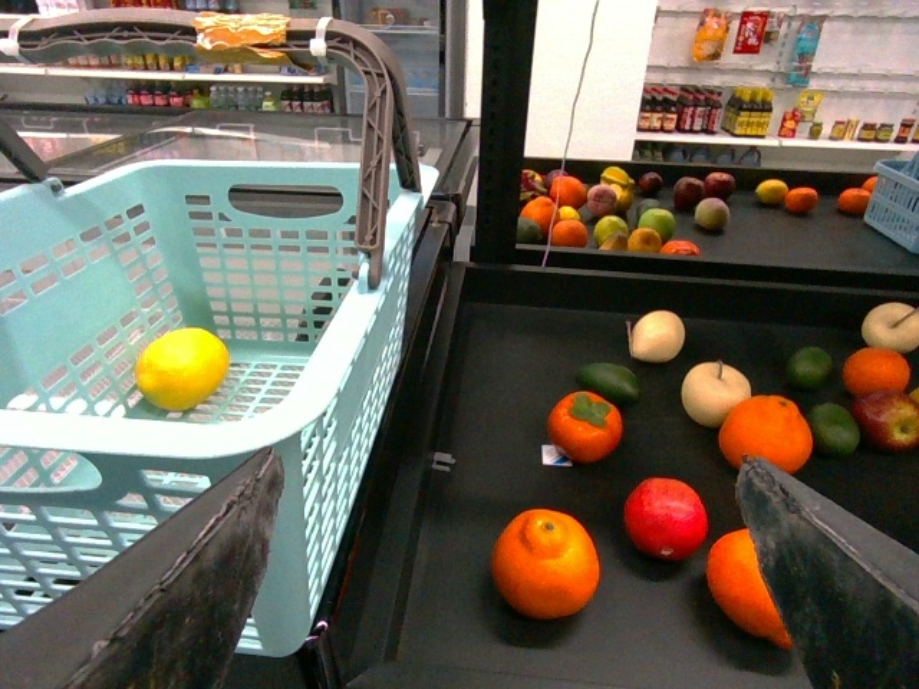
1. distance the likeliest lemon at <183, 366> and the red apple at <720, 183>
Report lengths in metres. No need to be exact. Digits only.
1.52
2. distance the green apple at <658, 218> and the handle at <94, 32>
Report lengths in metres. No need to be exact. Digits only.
1.19
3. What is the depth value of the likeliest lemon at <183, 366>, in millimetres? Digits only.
467
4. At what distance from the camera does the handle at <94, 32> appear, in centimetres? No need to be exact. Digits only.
30
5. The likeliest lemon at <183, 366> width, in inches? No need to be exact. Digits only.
3
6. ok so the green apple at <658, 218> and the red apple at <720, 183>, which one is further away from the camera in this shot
red apple
